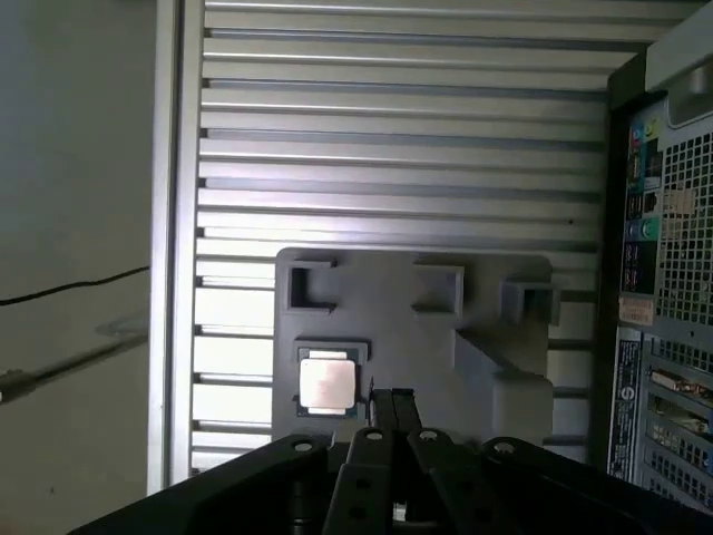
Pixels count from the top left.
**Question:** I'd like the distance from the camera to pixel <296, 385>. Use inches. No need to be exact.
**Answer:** 14in.

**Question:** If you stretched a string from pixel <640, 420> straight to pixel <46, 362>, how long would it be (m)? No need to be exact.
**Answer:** 1.41m.

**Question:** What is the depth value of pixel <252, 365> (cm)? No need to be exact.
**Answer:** 36cm.

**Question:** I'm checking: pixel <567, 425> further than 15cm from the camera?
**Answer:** Yep.

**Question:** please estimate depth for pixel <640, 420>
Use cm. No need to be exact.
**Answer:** 33cm.

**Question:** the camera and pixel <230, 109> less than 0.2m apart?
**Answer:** Nope.

